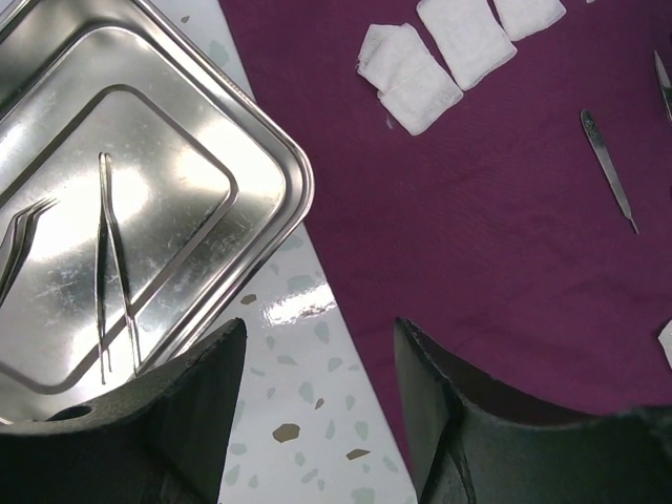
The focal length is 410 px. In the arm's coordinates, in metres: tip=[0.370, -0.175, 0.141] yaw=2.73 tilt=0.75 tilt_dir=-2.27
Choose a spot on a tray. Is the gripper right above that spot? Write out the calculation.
Tray: pixel (103, 78)
Where the gripper would land: (278, 269)
Error right in the picture ≈ -0.096 m
Error up in the picture ≈ 0.112 m
Picture right, in the arm's axes = (cos(yaw), sin(yaw)) = (cos(2.73), sin(2.73)) = (-0.916, 0.400)
Picture up, in the arm's axes = (-sin(yaw), cos(yaw)) = (-0.400, -0.916)
Move = error right * picture right + error up * picture up = -0.096 * (-0.916, 0.400) + 0.112 * (-0.400, -0.916) = (0.043, -0.141) m
Target = tip + move = (0.370, -0.175) + (0.043, -0.141) = (0.413, -0.316) m
Distance to move = sqrt(0.043^2 + (-0.141)^2) = 0.147 m
Lined up (within 0.02 m)? 0.147 >= 0.02, so no
